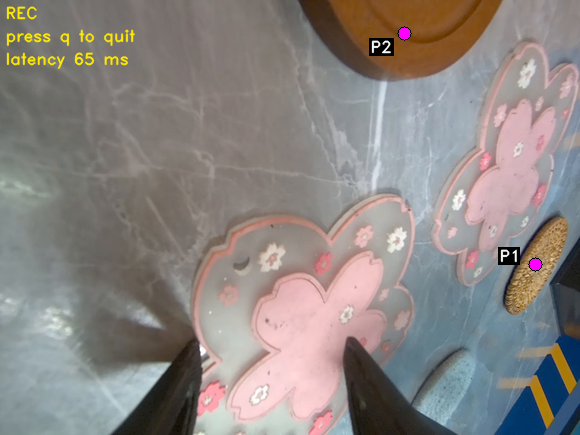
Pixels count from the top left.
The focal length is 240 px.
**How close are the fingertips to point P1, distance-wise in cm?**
around 30.8 cm

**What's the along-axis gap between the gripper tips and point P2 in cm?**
around 3.8 cm

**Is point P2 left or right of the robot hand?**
right

